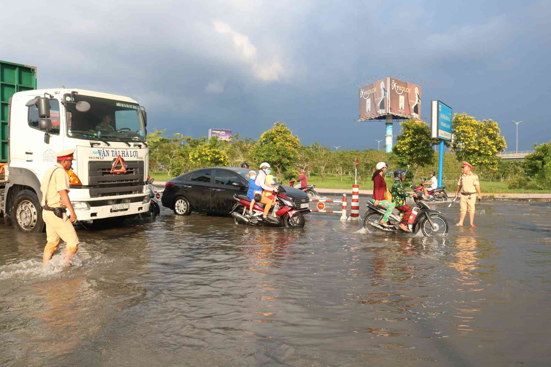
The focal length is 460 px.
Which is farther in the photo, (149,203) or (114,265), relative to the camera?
(149,203)

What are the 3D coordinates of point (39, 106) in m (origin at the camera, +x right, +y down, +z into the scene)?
(-4.92, -1.62, 9.58)

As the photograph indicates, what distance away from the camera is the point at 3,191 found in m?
11.6

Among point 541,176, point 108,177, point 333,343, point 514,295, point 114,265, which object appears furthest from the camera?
point 541,176

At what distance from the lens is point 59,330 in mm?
4496

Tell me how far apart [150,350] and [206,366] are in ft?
2.04

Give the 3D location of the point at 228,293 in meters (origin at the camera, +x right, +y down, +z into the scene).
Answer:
(-0.60, 1.42, 5.93)

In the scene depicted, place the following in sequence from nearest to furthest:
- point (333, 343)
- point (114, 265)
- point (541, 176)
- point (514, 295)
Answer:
point (333, 343) < point (514, 295) < point (114, 265) < point (541, 176)

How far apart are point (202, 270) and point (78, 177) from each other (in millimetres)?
4298

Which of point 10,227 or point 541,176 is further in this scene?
point 541,176

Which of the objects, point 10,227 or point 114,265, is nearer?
point 114,265

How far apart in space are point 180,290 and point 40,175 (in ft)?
18.9

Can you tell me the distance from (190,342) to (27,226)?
828 cm

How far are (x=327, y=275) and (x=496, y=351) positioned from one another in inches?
123

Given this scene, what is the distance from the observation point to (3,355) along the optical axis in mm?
3896

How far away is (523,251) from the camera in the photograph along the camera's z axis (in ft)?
29.8

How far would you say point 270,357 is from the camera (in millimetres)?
3904

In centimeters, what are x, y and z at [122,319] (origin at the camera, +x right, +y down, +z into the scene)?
(-162, 144, 487)

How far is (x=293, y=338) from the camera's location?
4.36 metres

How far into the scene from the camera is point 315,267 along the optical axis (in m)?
7.47

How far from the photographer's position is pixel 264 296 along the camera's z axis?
19.1ft

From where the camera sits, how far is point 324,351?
13.3 feet

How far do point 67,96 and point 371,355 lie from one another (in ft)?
28.7
